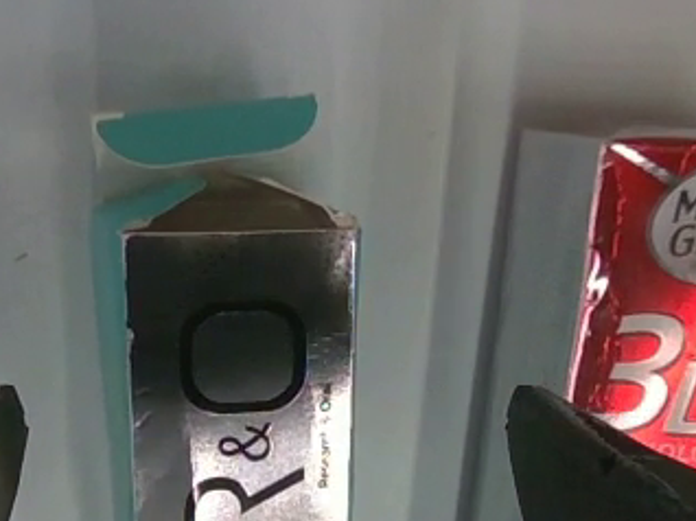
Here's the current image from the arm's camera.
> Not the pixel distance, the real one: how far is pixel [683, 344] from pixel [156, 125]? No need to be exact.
12 cm
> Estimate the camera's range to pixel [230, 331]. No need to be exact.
17 cm
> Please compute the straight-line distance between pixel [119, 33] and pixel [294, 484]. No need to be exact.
11 cm
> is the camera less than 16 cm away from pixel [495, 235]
No
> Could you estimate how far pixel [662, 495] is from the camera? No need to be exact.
10 cm
